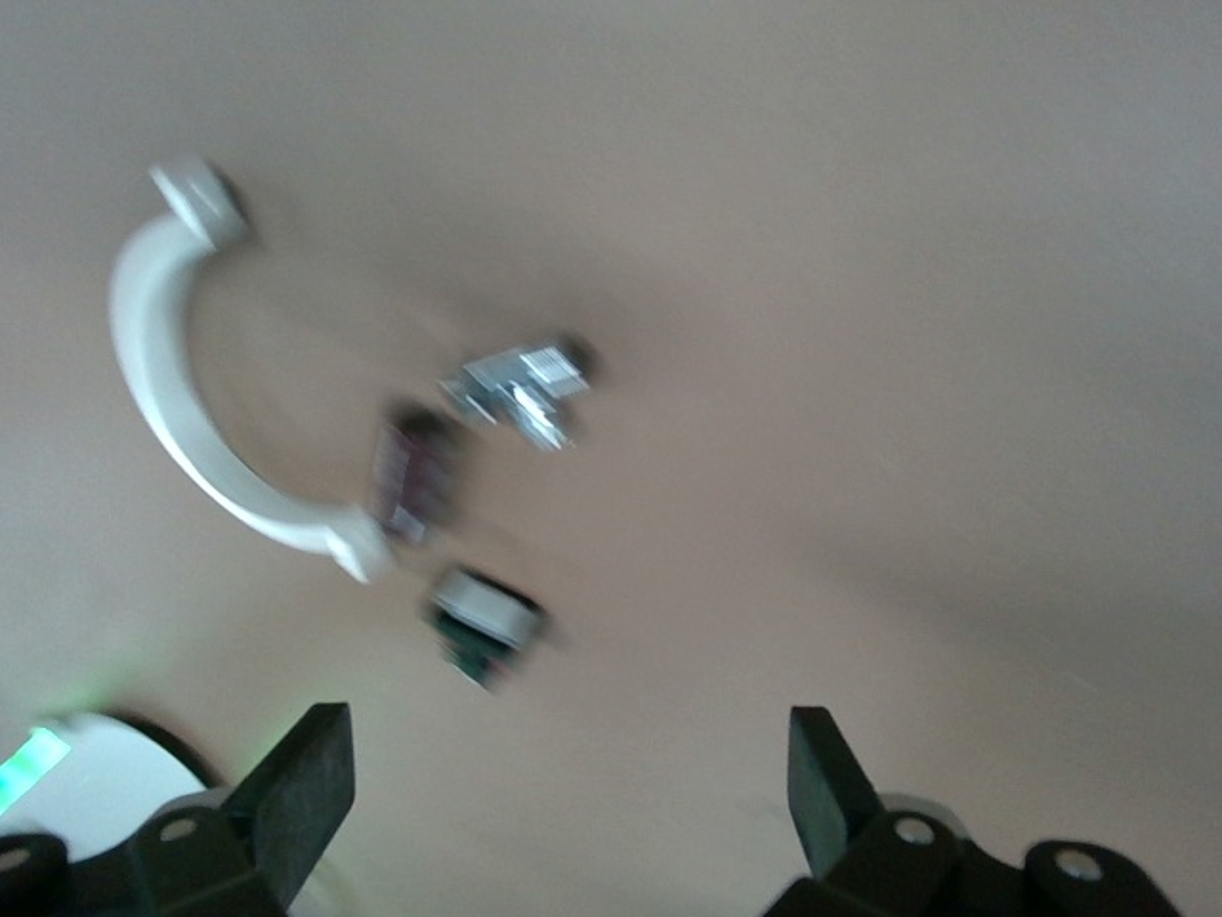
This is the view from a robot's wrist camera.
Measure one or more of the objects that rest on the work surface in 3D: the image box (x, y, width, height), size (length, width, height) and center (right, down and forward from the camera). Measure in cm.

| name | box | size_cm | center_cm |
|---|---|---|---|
| silver metal connector | [441, 338, 149, 113] | [6.8, 4.5, 2.1] | [-3.7, -2.6, 31.5] |

